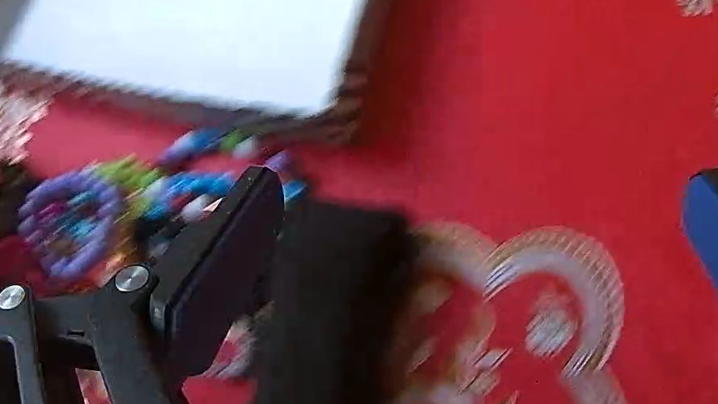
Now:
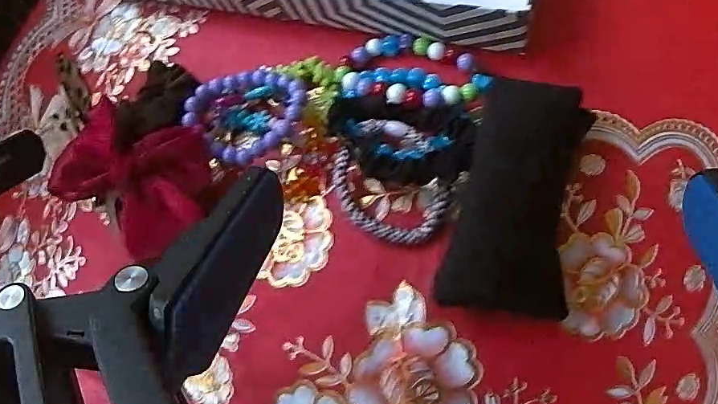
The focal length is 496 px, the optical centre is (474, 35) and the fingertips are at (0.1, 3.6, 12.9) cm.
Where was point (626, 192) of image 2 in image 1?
[472, 331]
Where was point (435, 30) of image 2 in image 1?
[238, 127]
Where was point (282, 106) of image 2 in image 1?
[102, 215]
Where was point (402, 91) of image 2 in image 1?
[204, 205]
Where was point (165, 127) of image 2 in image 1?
[7, 235]
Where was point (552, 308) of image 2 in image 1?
out of view
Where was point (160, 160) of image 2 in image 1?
[4, 271]
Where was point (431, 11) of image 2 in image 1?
[224, 110]
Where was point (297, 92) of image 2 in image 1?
[112, 201]
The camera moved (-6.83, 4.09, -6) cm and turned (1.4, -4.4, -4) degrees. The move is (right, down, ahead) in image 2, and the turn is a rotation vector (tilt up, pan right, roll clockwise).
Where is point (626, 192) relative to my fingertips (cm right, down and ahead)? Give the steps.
Same point in image 1: (472, 331)
Lens distortion: too large to triangulate
Depth ~ 22.1 cm
Right of the camera ~ 7.2 cm
Down from the camera ~ 7.5 cm
From the fingertips = (right, down, depth) - fingertips = (7.2, 7.5, 22.1) - (0.1, 3.6, 12.9) = (7.1, 3.9, 9.2) cm
Between the fingers? no
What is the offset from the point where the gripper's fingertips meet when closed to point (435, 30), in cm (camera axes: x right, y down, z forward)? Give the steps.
Same point in image 1: (238, 127)
Lens distortion: too large to triangulate
Depth ~ 26.4 cm
Right of the camera = (x - centre x) * depth / focal length = (435 - 474) * 26.4 / 496 = -2.1 cm
Down from the camera = (y - centre y) * depth / focal length = (30 - 35) * 26.4 / 496 = -0.3 cm
From the fingertips = (right, down, depth) - fingertips = (-2.1, -0.3, 26.4) - (0.1, 3.6, 12.9) = (-2.2, -3.9, 13.5) cm
Between the fingers? no
